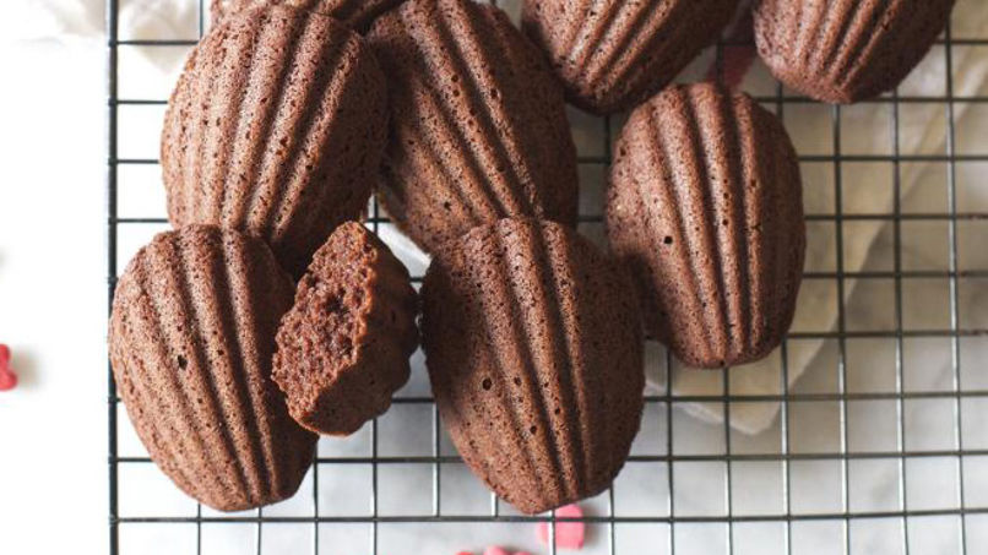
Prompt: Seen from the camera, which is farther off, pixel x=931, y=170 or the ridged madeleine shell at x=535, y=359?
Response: pixel x=931, y=170

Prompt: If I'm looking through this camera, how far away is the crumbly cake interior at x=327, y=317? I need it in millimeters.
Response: 382

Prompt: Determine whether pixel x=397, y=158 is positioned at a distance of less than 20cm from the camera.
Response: no

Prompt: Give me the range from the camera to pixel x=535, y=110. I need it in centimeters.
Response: 42.3

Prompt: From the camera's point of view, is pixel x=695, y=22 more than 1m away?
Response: no

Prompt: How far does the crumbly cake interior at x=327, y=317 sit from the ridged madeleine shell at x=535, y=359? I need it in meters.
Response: 0.055

